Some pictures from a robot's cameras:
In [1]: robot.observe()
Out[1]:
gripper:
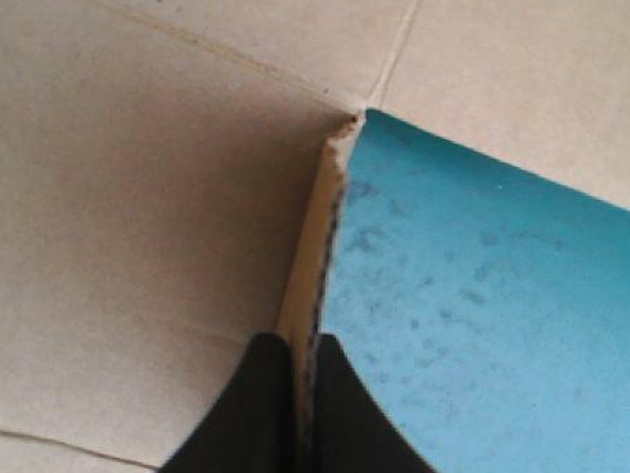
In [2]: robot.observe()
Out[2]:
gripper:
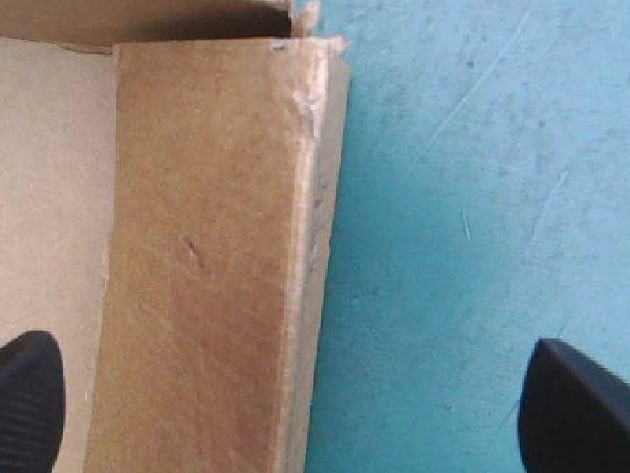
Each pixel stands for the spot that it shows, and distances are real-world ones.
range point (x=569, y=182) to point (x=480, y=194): 0.03 m
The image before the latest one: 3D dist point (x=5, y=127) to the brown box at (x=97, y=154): 0.02 m
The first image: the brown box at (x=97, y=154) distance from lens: 0.17 m
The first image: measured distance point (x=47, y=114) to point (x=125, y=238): 0.04 m
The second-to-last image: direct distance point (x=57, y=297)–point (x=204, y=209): 0.04 m
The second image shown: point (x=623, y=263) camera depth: 0.24 m
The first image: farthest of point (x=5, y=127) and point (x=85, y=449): point (x=85, y=449)
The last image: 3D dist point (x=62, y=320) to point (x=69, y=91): 0.09 m
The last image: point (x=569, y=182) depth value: 0.24 m
